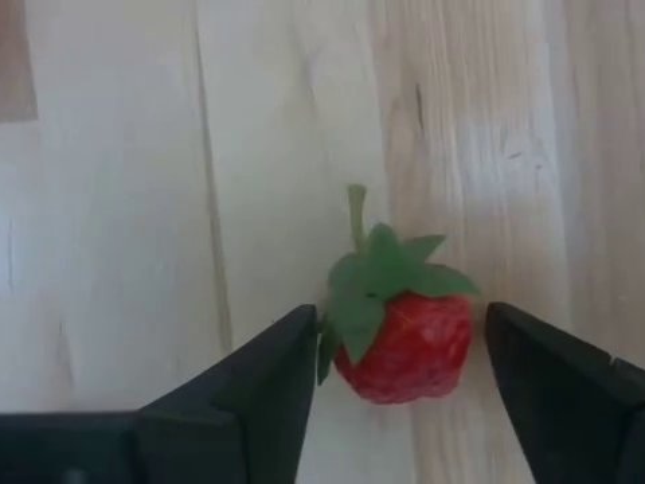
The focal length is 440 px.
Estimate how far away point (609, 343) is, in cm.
11.2
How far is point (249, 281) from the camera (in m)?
0.113
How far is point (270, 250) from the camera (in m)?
0.112
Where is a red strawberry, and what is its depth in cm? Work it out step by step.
Pixel: (409, 367)
Endpoints: (403, 293), (403, 402)
Span in the image = 402 - 293 = 109 px
Actual span ≈ 2.5 cm
Distance = focal length × actual span / span in the image = 440 × 2.5 / 109 = 10.1 cm
